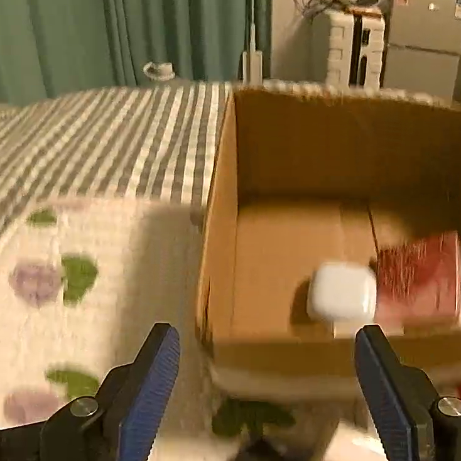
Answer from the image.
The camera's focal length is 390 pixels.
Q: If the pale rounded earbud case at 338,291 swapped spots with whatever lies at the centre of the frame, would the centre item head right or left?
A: right
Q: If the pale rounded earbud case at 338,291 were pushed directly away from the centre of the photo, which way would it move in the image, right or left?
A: right
